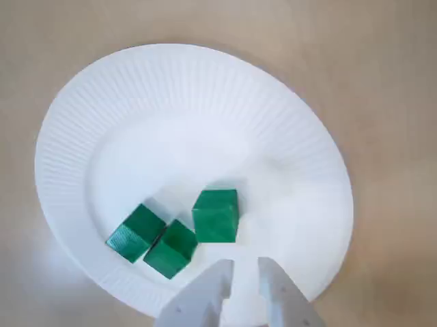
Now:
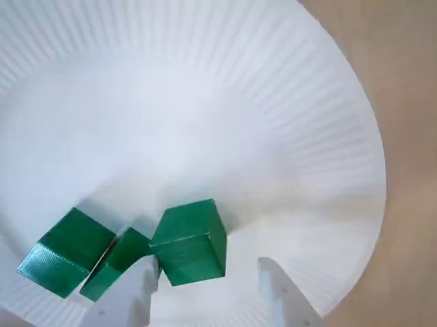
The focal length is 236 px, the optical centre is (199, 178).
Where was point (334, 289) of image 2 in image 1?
[314, 278]
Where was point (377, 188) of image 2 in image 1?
[339, 197]
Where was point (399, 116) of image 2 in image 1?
[353, 144]
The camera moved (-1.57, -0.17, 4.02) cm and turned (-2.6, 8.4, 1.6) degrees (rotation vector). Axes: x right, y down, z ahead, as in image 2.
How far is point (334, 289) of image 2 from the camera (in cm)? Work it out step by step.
In image 1: (314, 278)
Lens distortion: small
Corrected for the turn = (314, 278) rotated by (2.6, -8.4, -1.6) degrees = (275, 258)
Disparity in x = 275 - 334 = -59 px
Pixels from centre = 275 - 199 = 76 px
Depth = (focal length * move right - pixels from centre * move ahead) / disparity = (236 * (-1.57) - 76 * 4.02) / (-59) = (-370.52 - 305.52) / (-59) = -676.04 / (-59) = 11.5 cm
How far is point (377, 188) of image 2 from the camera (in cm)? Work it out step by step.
In image 1: (339, 197)
Lens distortion: small
Corrected for the turn = (339, 197) rotated by (2.6, -8.4, -1.6) degrees = (296, 182)
Disparity in x = 296 - 377 = -81 px
Pixels from centre = 296 - 199 = 97 px
Depth = (focal length * move right - pixels from centre * move ahead) / disparity = (236 * (-1.57) - 97 * 4.02) / (-81) = (-370.52 - 389.94) / (-81) = -760.46 / (-81) = 9.4 cm
